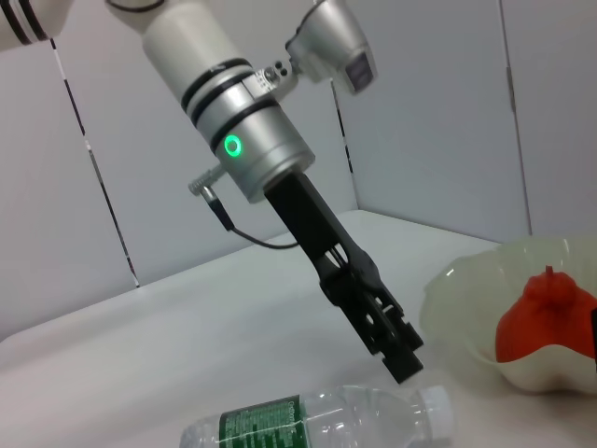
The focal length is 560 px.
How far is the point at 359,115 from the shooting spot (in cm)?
92.4

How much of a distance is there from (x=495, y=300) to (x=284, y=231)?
51.5 cm

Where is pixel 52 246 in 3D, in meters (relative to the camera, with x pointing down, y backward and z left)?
(0.032, -0.842, 0.373)

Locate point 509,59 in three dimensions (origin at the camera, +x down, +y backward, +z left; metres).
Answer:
(-0.175, -0.600, -0.216)

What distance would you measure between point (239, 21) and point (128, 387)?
579mm

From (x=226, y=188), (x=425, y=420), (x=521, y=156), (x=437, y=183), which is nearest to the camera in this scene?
(x=425, y=420)

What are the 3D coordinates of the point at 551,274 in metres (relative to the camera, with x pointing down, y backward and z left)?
(0.037, -0.421, -0.182)

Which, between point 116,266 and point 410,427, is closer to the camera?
point 410,427

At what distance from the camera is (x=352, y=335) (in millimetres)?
570

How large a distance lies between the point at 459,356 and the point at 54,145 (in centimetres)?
63.5

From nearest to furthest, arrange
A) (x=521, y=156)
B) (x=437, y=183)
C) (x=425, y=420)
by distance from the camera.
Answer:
(x=425, y=420)
(x=521, y=156)
(x=437, y=183)

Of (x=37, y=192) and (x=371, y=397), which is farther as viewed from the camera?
(x=37, y=192)

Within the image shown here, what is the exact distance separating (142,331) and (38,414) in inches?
6.44

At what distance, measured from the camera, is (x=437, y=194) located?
797 millimetres

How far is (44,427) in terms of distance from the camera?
0.542 m

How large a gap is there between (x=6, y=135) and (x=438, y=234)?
2.024ft

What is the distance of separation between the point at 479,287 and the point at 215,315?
330mm

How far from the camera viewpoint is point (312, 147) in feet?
3.202

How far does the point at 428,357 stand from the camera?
497 mm

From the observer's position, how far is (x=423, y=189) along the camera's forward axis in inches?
32.36

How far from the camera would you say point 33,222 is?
82.6cm

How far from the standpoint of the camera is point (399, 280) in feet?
2.195

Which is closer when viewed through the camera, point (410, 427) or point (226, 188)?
point (410, 427)
